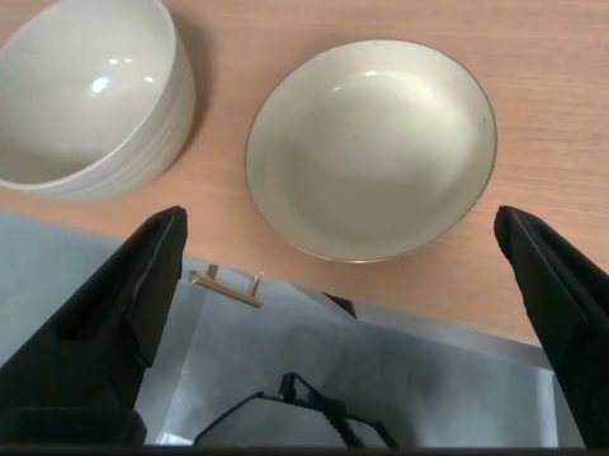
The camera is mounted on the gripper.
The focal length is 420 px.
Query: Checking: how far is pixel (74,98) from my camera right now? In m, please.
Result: 0.34
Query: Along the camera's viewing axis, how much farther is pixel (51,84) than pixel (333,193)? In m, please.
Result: 0.06
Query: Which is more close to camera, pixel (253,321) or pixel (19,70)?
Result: pixel (19,70)
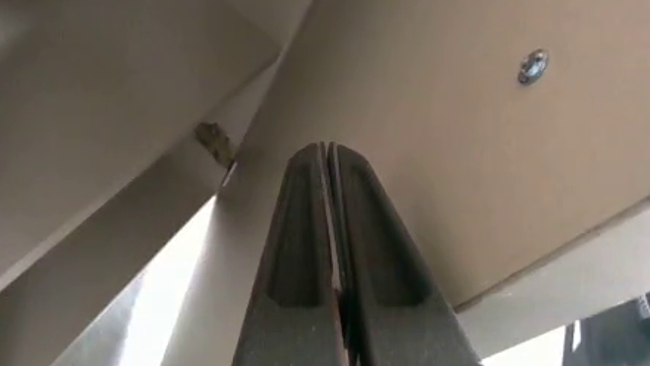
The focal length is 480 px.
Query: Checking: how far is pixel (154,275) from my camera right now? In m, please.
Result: 0.71
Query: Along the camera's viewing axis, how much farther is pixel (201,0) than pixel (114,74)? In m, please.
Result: 0.11
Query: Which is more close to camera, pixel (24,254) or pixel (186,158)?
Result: pixel (24,254)
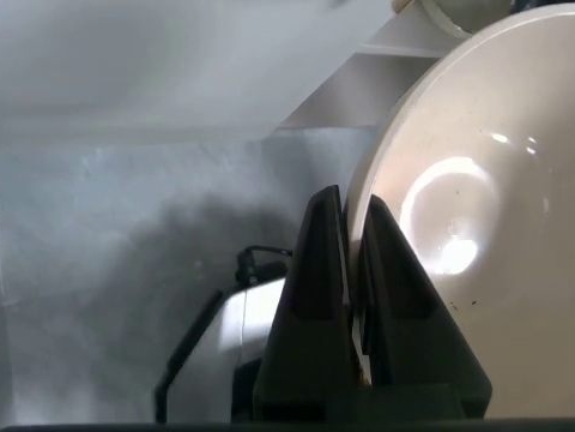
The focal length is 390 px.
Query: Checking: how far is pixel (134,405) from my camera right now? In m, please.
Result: 0.74
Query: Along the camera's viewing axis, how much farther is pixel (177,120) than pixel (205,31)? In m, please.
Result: 0.23
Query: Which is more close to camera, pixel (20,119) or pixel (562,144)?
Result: pixel (562,144)
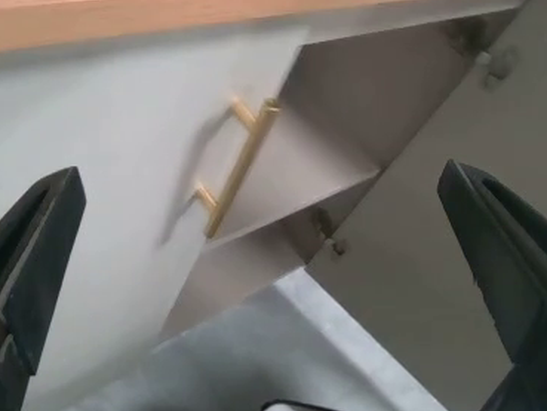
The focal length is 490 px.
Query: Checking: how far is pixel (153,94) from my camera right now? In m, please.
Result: 0.23
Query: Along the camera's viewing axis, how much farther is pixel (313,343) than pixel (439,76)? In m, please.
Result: 0.36
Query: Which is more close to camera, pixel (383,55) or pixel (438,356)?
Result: pixel (383,55)
